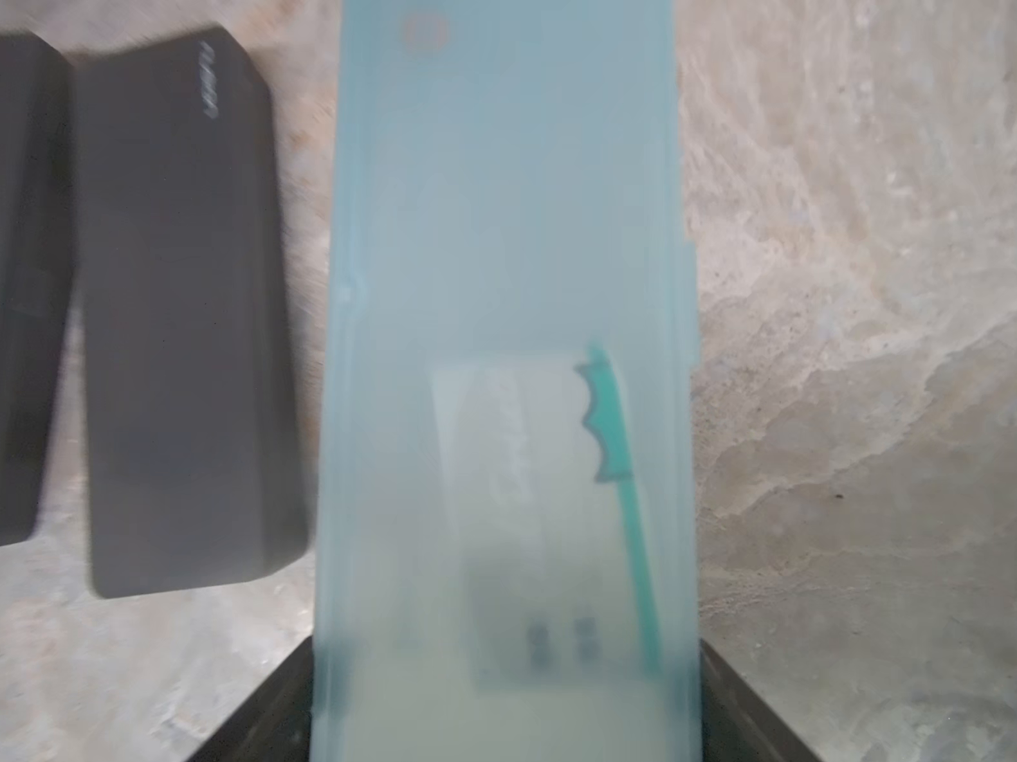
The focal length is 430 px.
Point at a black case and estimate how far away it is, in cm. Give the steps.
Location: (192, 411)
Opposite edges: (156, 44), (202, 585)
Apparent size = √((202 − 156)² + (585 − 44)²) = 543 px
Real size ≈ 19.8 cm
Depth = focal length × real size / apparent size = 430 × 19.8 / 543 = 15.7 cm
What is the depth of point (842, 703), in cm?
14.7
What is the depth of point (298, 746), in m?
0.074
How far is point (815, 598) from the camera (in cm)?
15.0
